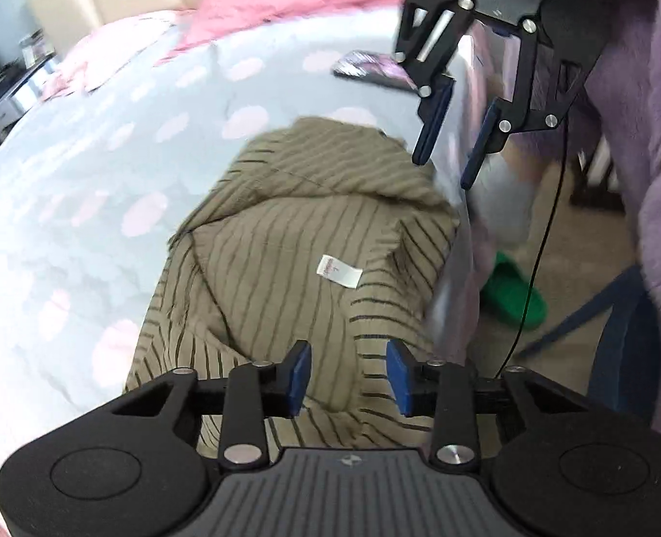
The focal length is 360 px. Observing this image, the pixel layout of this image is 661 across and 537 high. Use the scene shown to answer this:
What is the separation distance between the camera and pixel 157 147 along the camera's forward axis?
0.506 meters

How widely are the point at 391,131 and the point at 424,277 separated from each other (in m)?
0.198

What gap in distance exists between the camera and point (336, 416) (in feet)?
0.768

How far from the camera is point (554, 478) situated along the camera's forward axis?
4.7 cm

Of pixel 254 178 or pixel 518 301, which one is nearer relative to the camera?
pixel 254 178

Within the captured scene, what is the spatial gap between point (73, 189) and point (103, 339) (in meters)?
0.364

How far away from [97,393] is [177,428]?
0.328m

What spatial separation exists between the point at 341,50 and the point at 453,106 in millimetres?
249

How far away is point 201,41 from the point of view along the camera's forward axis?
71.1 centimetres

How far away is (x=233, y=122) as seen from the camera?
48.1 centimetres

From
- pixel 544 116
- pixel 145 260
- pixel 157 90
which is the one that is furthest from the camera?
pixel 157 90

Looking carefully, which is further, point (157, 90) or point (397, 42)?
point (157, 90)

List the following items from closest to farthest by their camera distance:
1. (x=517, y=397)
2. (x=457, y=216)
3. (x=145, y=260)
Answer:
(x=517, y=397), (x=457, y=216), (x=145, y=260)

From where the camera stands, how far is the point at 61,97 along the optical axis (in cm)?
95.6

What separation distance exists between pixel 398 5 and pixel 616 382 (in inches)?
29.34

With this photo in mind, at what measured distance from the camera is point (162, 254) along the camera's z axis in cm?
37.9

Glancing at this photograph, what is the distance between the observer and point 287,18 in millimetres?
664

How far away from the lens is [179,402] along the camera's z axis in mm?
77

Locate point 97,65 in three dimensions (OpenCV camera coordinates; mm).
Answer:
(-739, -628, 832)

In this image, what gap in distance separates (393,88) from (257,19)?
47.3 centimetres

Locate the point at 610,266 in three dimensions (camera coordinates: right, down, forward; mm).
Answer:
(674, -4, 687)

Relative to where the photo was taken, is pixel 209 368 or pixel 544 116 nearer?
pixel 544 116

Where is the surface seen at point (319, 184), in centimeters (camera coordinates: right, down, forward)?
(-1.0, -7.4, 31.6)
